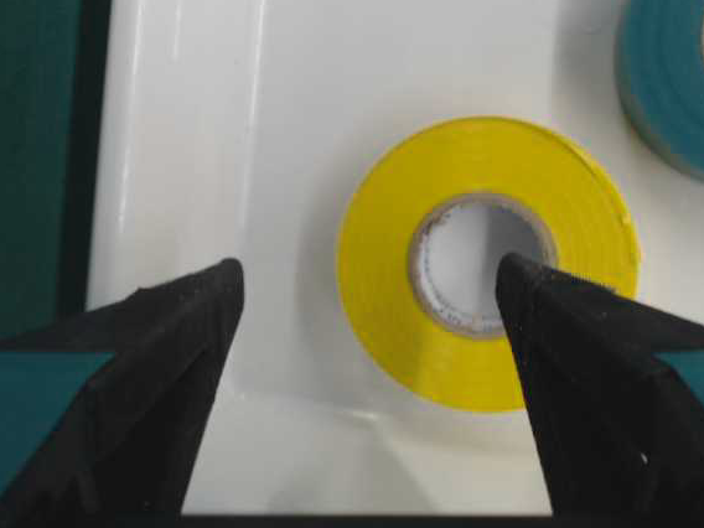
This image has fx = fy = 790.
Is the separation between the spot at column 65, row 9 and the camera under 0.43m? yes
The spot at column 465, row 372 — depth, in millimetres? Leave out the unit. 197
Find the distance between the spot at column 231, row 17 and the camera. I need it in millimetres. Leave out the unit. 214
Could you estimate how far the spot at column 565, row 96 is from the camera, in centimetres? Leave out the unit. 20.5
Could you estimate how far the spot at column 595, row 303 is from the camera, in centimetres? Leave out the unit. 11.7
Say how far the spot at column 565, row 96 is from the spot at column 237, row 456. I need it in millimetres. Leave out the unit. 134
